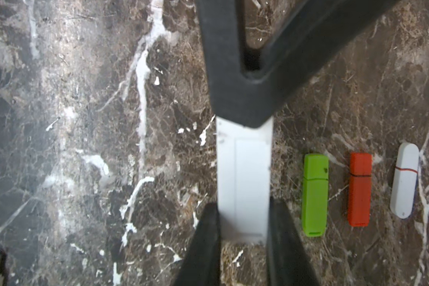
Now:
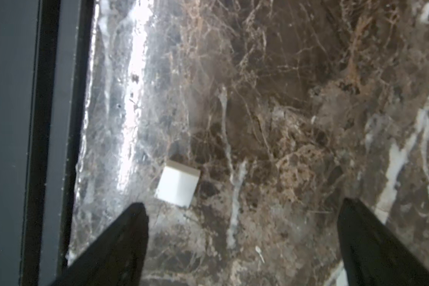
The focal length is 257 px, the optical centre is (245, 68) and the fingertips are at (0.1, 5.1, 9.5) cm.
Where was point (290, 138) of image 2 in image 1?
out of view
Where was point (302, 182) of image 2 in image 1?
out of view
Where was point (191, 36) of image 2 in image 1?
out of view
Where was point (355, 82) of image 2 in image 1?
out of view
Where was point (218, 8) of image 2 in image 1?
out of view
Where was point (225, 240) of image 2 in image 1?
[30, 52]
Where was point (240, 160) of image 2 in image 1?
out of view
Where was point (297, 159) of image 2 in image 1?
out of view
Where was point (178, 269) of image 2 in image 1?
out of view
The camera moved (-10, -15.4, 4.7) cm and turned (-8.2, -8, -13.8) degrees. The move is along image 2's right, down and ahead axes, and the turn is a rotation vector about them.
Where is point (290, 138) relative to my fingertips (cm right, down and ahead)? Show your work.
Same point in image 1: out of view, so can't triangulate
Depth ≈ 13.4 cm
Right of the camera ≈ 2.4 cm
Down from the camera ≈ 3.4 cm
From the fingertips = (right, down, depth) - fingertips = (2.4, 3.4, 13.4) - (0.1, 5.1, 9.5) = (2.3, -1.7, 3.9) cm
Is that point where the fingertips would close? no
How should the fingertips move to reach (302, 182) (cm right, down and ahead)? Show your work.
Same point in image 1: out of view, so can't triangulate
Depth ≈ 13.7 cm
Right of the camera ≈ 3.0 cm
Down from the camera ≈ 5.7 cm
From the fingertips = (right, down, depth) - fingertips = (3.0, 5.7, 13.7) - (0.1, 5.1, 9.5) = (2.9, 0.6, 4.2) cm
Is that point where the fingertips would close? no
